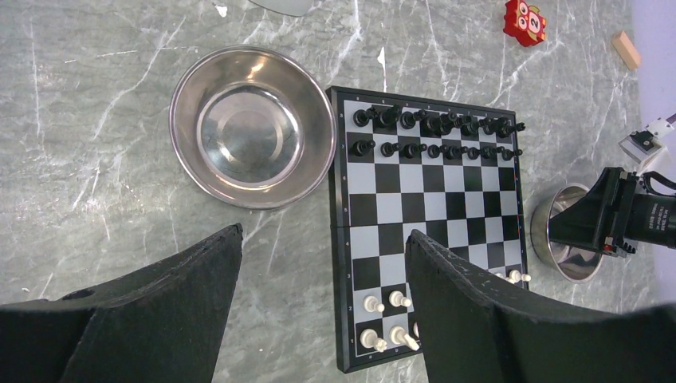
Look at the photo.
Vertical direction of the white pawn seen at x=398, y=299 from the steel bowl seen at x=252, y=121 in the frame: down
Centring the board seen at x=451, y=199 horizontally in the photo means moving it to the left.
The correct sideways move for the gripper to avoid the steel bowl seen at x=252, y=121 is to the right.
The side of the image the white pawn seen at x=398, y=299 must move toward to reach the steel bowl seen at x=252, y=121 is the left.
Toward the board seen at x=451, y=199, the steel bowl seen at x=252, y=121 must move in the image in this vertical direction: down.
